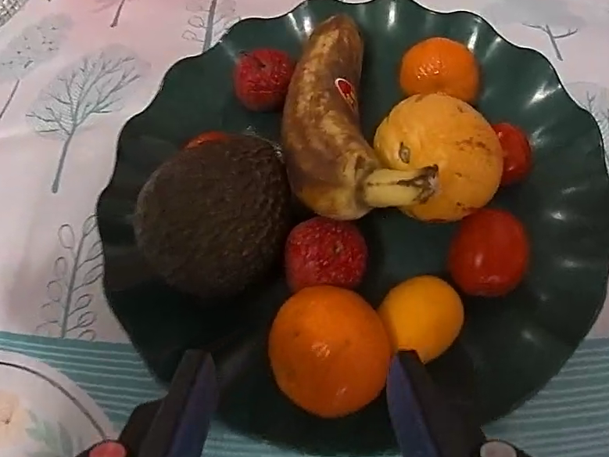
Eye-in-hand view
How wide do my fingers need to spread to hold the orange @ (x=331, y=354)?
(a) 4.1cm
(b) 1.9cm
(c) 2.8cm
a

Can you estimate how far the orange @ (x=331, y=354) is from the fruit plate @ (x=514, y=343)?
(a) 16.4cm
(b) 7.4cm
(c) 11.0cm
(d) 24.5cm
b

